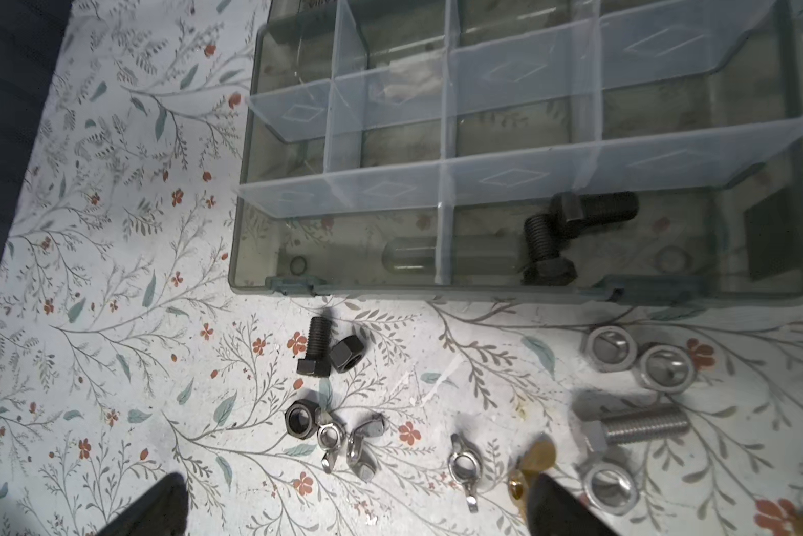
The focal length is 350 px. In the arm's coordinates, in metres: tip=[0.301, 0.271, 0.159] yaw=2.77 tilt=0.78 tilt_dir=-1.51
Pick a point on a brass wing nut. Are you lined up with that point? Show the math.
Brass wing nut: at (530, 464)
Where the gripper would land if lowered vertically: (438, 427)
Offset right in the image ≈ 0.052 m
Offset up in the image ≈ -0.016 m
Image right, in the arm's axes = (cos(yaw), sin(yaw)) = (cos(2.77), sin(2.77)) = (-0.932, 0.363)
Image up, in the arm's axes = (-sin(yaw), cos(yaw)) = (-0.363, -0.932)
Move = offset right * image right + offset up * image up = 0.052 * (-0.932, 0.363) + (-0.016) * (-0.363, -0.932) = (-0.043, 0.034) m
Goal = tip + move = (0.301, 0.271) + (-0.043, 0.034) = (0.258, 0.305) m
Distance to move = sqrt((-0.043)^2 + 0.034^2) = 0.055 m
Lined up (within 0.02 m)? 0.055 >= 0.02, so no
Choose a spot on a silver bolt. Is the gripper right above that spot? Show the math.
Silver bolt: at (634, 427)
Where the gripper would land if lowered vertically: (438, 427)
Offset right in the image ≈ 0.103 m
Offset up in the image ≈ 0.006 m
Image right, in the arm's axes = (cos(yaw), sin(yaw)) = (cos(2.77), sin(2.77)) = (-0.932, 0.363)
Image up, in the arm's axes = (-sin(yaw), cos(yaw)) = (-0.363, -0.932)
Move = offset right * image right + offset up * image up = 0.103 * (-0.932, 0.363) + 0.006 * (-0.363, -0.932) = (-0.098, 0.032) m
Goal = tip + move = (0.301, 0.271) + (-0.098, 0.032) = (0.203, 0.303) m
Distance to move = sqrt((-0.098)^2 + 0.032^2) = 0.103 m
Lined up (within 0.02 m)? 0.103 >= 0.02, so no
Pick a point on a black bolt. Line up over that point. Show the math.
Black bolt: at (316, 347)
Where the gripper would land if lowered vertically: (438, 427)
Offset right in the image ≈ -0.082 m
Offset up in the image ≈ 0.050 m
Image right, in the arm's axes = (cos(yaw), sin(yaw)) = (cos(2.77), sin(2.77)) = (-0.932, 0.363)
Image up, in the arm's axes = (-sin(yaw), cos(yaw)) = (-0.363, -0.932)
Move = offset right * image right + offset up * image up = -0.082 * (-0.932, 0.363) + 0.050 * (-0.363, -0.932) = (0.058, -0.076) m
Goal = tip + move = (0.301, 0.271) + (0.058, -0.076) = (0.359, 0.195) m
Distance to move = sqrt(0.058^2 + (-0.076)^2) = 0.096 m
Lined up already (within 0.02 m)? 0.096 >= 0.02, so no
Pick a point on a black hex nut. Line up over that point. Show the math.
Black hex nut: at (346, 352)
Where the gripper would land if lowered vertically: (438, 427)
Offset right in the image ≈ -0.054 m
Offset up in the image ≈ 0.044 m
Image right, in the arm's axes = (cos(yaw), sin(yaw)) = (cos(2.77), sin(2.77)) = (-0.932, 0.363)
Image up, in the arm's axes = (-sin(yaw), cos(yaw)) = (-0.363, -0.932)
Move = offset right * image right + offset up * image up = -0.054 * (-0.932, 0.363) + 0.044 * (-0.363, -0.932) = (0.034, -0.061) m
Goal = tip + move = (0.301, 0.271) + (0.034, -0.061) = (0.335, 0.210) m
Distance to move = sqrt(0.034^2 + (-0.061)^2) = 0.070 m
Lined up already (within 0.02 m)? 0.070 >= 0.02, so no
